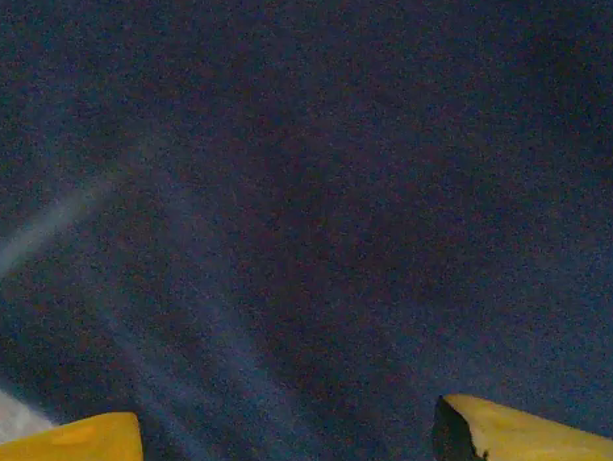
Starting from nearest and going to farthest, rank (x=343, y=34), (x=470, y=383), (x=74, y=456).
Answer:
(x=74, y=456) → (x=343, y=34) → (x=470, y=383)

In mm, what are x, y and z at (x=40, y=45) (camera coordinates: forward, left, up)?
(90, 48, 33)

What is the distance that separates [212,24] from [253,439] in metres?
0.089

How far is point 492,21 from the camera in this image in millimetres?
94

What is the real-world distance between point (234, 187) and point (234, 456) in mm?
64

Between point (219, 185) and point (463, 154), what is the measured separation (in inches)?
1.88

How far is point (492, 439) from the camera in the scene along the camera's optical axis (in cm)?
7.5

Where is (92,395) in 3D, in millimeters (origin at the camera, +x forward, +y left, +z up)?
(112, 48, -37)

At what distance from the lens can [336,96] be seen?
0.316 ft

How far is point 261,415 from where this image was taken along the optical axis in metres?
0.116

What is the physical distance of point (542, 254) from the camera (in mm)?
109

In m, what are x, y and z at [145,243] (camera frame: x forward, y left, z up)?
(0.102, 0.032, -0.003)

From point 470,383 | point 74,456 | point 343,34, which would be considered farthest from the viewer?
point 470,383

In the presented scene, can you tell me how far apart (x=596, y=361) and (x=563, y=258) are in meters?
0.027

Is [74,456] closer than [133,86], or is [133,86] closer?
[74,456]

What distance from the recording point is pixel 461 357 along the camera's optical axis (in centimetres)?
11.5

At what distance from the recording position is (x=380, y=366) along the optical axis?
4.51 inches

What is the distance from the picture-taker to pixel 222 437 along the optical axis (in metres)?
0.118

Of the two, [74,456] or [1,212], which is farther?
[1,212]

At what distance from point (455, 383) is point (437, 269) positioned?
2.8cm

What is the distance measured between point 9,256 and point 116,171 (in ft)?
0.095

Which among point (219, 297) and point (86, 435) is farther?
point (219, 297)

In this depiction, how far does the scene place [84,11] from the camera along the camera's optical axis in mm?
89
